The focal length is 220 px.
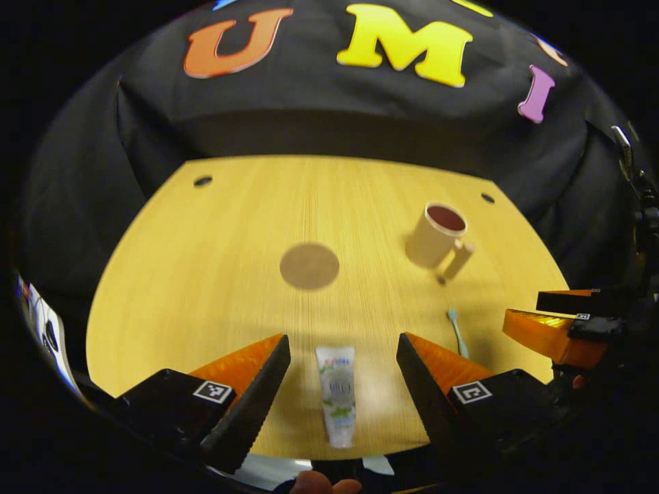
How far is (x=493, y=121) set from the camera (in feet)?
1.34

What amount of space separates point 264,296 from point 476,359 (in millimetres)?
271

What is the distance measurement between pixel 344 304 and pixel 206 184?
1.352 feet

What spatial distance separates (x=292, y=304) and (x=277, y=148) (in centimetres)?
48.1

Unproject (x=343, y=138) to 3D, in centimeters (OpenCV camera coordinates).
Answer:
(3.0, -32.1, 50.5)

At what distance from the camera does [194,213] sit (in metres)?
0.35

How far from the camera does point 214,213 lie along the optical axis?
1.136 feet

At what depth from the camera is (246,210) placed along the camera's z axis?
13.94 inches

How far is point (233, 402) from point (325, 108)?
587 mm

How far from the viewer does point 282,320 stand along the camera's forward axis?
22.4cm

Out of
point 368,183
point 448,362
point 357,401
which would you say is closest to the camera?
point 448,362

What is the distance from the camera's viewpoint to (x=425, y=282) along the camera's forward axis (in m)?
0.27

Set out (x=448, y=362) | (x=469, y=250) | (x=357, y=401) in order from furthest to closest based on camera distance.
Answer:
1. (x=469, y=250)
2. (x=357, y=401)
3. (x=448, y=362)

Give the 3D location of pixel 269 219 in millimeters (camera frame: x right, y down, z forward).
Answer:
(-96, -49, 338)

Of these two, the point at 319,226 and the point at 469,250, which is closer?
the point at 469,250

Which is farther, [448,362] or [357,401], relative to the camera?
[357,401]

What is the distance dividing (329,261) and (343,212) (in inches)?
4.66

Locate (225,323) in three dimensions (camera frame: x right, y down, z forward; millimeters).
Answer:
(-119, 96, 213)

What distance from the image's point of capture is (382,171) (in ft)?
1.61

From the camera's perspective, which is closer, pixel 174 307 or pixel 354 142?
pixel 174 307

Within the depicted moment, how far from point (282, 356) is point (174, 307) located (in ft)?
0.64

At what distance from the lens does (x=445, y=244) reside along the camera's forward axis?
0.792ft

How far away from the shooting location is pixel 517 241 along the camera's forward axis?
0.34 metres
